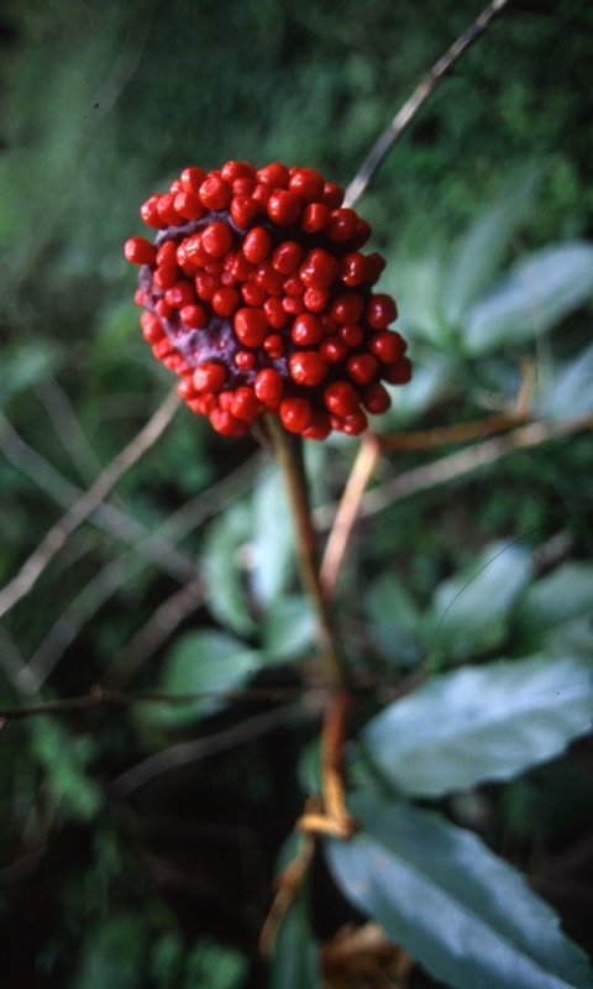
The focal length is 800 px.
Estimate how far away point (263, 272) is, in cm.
11.9
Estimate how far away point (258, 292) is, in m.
0.121
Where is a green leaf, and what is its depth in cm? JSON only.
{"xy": [483, 250], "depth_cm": 19.3}
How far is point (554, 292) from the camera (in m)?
0.185
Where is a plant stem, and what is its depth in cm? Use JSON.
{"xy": [307, 547], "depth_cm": 16.8}
